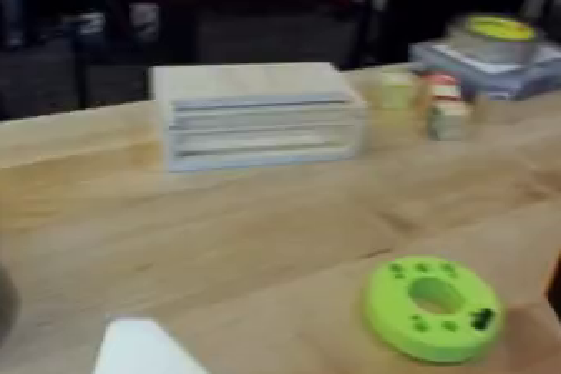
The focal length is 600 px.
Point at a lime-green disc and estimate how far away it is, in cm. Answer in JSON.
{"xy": [432, 305], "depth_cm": 42.5}
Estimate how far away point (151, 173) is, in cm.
53.3
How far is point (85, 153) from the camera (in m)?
0.550
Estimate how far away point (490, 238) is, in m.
0.494
